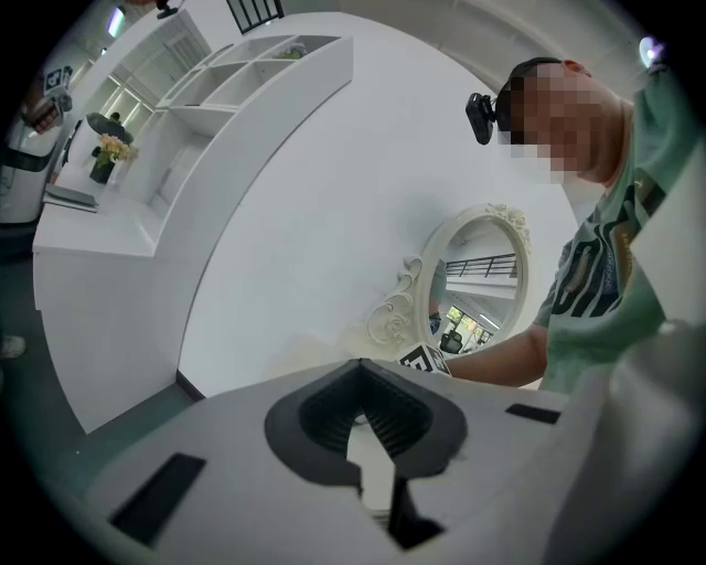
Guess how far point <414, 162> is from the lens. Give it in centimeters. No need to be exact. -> The z-distance from the camera to point <414, 162> is 54 centimeters.
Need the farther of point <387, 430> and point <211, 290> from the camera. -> Of the pair point <387, 430> and point <211, 290>, the one farther out is point <211, 290>.
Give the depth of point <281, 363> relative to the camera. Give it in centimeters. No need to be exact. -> The range from the camera to point <281, 363> is 54 centimeters.
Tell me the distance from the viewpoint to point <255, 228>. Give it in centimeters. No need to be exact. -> From the lens, point <255, 228> is about 54 centimeters away.
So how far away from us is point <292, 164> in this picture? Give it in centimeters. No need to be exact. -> Relative to the camera, point <292, 164> sits at a depth of 54 centimeters.
